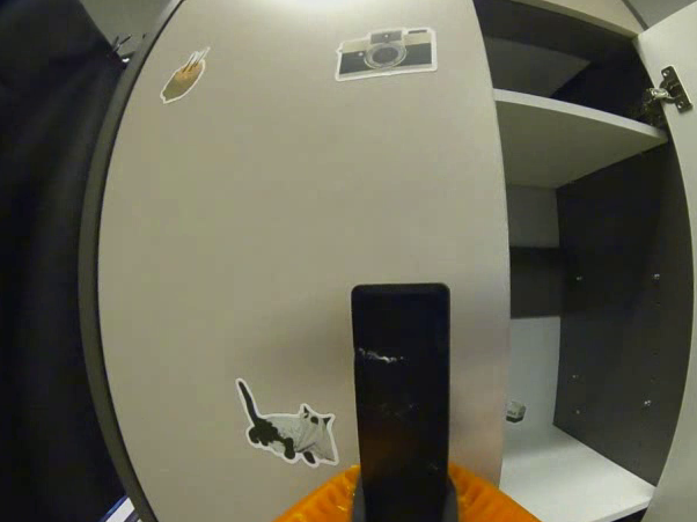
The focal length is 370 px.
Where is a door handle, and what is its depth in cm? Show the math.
Location: (401, 405)
Opposite edges: (357, 435), (448, 434)
Size in the image = √((448 - 357)² + (435 - 434)²) = 91 px
True size ≈ 2.8 cm
Distance = focal length · true size / size in the image = 370 · 2.8 / 91 = 11.4 cm
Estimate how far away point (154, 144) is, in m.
0.171
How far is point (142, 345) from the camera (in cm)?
17.7
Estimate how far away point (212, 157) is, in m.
0.165
